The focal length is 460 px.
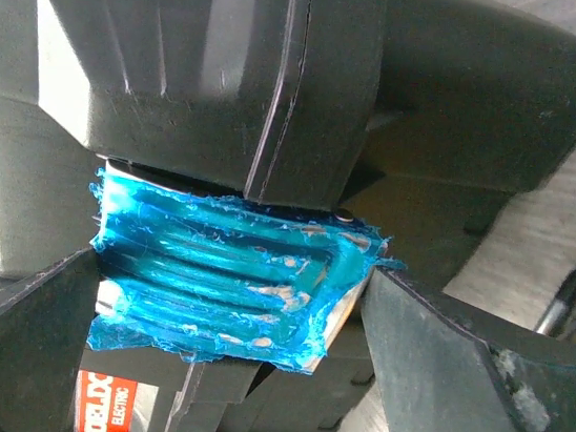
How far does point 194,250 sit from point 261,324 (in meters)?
0.031

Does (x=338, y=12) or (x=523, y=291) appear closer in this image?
(x=338, y=12)

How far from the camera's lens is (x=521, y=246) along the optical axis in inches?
7.03

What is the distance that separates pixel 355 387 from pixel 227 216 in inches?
6.51

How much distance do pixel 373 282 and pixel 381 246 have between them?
0.011m

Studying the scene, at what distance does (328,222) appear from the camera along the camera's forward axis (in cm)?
12.7

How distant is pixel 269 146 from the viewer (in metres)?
0.106

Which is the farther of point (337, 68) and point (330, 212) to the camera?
point (330, 212)

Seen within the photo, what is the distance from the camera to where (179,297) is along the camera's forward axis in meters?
0.131

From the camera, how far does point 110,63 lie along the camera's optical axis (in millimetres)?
101

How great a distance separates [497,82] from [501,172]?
0.035m

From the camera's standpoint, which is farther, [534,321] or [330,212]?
[534,321]

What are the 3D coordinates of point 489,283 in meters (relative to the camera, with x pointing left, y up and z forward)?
(-0.079, -0.027, 0.190)

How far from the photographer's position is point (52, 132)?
0.129m

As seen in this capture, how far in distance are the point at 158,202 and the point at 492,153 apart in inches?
4.20

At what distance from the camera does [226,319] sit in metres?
0.134

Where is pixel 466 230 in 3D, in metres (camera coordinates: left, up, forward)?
(-0.070, -0.006, 0.190)

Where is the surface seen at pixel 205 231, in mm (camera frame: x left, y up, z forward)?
(23, -4, 122)

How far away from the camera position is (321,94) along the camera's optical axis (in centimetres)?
10.1

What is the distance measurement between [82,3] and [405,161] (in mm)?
100

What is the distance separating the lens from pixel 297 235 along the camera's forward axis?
0.124 metres

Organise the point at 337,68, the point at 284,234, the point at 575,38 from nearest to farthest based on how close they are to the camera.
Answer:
1. the point at 337,68
2. the point at 284,234
3. the point at 575,38

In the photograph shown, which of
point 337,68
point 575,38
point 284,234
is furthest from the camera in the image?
point 575,38
